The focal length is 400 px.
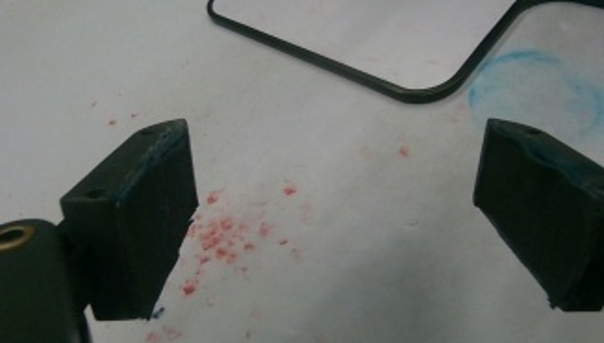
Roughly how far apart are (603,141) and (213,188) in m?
0.144

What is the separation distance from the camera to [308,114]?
0.175 metres

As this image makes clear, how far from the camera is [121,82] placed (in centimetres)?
22.5

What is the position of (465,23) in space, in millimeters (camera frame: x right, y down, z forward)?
(72, -65, 174)

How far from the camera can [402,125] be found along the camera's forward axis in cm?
15.8

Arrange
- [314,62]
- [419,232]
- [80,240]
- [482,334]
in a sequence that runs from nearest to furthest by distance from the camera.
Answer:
1. [80,240]
2. [482,334]
3. [419,232]
4. [314,62]

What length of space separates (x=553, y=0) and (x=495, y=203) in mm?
128

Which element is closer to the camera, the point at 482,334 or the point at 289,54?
the point at 482,334

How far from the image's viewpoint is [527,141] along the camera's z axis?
0.282ft

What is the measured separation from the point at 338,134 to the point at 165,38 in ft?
0.445

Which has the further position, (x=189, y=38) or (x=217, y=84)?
(x=189, y=38)

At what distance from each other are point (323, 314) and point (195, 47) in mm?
164

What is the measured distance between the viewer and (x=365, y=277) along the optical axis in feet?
0.427

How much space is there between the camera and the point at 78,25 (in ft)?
0.908

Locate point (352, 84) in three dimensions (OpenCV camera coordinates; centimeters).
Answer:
(2.3, -3.8, 17.7)

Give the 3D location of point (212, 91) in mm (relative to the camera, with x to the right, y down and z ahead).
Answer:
(-44, -39, 200)

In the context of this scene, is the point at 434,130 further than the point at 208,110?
No

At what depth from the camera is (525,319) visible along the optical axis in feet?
0.364

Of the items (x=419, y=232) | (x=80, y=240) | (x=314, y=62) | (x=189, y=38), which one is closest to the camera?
(x=80, y=240)

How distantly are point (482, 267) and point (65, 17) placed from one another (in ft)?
1.017

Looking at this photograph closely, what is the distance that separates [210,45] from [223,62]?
1.9 centimetres

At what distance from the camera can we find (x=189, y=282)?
146 millimetres

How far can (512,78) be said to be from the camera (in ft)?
0.511
